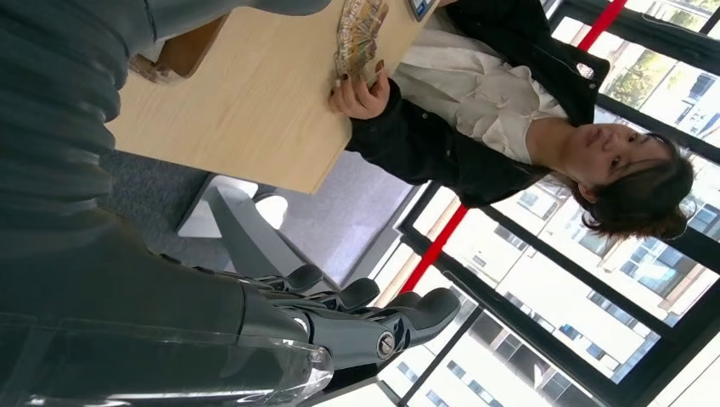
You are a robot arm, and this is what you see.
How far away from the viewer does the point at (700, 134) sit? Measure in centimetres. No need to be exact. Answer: 266 cm
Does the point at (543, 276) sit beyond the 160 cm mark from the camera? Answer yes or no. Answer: yes
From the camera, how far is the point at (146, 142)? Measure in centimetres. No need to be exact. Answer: 41 cm
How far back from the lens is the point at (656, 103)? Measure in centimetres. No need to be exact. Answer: 279 cm
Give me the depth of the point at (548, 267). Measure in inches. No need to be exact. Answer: 128 in
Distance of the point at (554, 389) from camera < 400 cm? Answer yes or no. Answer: yes
